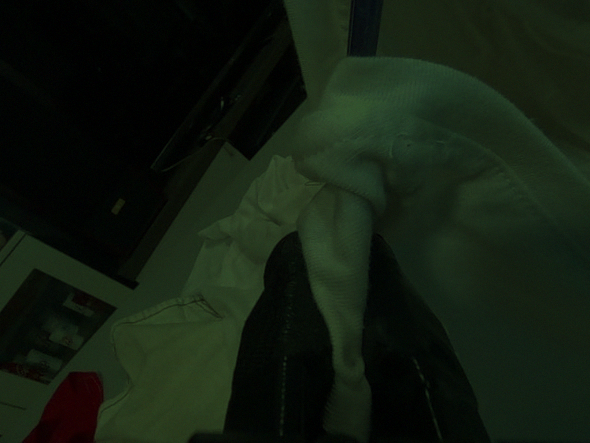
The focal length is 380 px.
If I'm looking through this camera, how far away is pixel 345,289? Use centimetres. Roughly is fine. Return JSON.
{"value_cm": 6}

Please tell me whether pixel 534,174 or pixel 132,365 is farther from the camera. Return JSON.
{"value": "pixel 132,365"}

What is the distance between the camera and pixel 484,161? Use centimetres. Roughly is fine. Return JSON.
{"value_cm": 7}

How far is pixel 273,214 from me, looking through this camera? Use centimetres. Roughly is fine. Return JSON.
{"value_cm": 40}

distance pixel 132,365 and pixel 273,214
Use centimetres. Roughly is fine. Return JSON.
{"value_cm": 20}

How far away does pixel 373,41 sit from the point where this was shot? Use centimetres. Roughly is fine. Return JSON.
{"value_cm": 8}

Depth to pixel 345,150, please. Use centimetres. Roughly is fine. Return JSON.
{"value_cm": 7}

